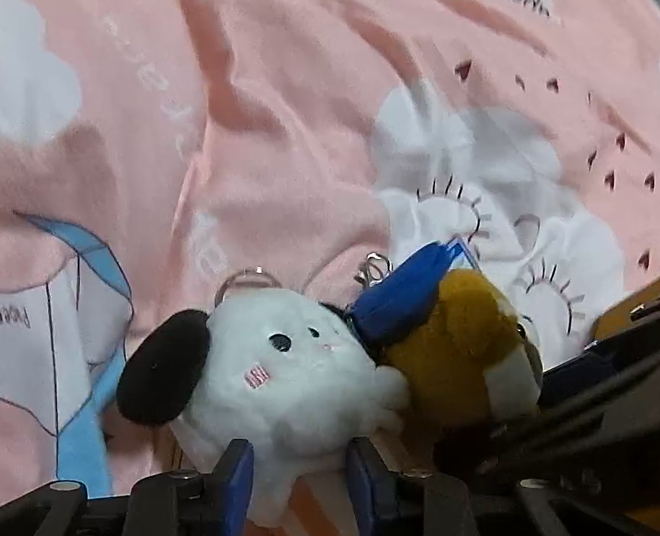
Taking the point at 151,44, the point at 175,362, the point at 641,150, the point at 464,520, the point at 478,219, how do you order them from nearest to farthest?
the point at 464,520, the point at 175,362, the point at 151,44, the point at 478,219, the point at 641,150

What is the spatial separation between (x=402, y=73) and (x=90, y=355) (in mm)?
233

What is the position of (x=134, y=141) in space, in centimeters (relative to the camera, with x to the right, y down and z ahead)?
(-7.3, -4.9, 19.1)

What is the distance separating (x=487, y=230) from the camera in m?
0.32

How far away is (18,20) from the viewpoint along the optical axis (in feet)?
0.53

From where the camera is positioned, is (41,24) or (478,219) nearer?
(41,24)

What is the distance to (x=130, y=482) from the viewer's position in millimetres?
175

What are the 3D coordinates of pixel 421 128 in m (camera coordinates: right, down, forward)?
(0.053, -0.080, 0.300)

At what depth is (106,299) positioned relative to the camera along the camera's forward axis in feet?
0.58

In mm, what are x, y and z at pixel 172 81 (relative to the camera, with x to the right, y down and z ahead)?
(-71, -87, 229)

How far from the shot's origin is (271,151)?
0.819 ft

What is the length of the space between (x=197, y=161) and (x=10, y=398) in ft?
0.45

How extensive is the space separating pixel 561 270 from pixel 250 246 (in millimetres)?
206

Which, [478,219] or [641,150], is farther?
[641,150]

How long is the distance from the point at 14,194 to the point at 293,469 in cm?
12.0

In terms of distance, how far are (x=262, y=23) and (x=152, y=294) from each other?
6.18 inches

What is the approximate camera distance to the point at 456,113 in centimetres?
31.5

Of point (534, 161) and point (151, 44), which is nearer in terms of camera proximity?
point (151, 44)

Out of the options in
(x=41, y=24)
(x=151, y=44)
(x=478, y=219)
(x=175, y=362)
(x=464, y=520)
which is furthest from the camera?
(x=478, y=219)

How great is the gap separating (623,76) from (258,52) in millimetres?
436

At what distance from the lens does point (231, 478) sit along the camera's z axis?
10.4cm

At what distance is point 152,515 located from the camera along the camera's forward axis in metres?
0.08

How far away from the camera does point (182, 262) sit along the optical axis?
22.0cm
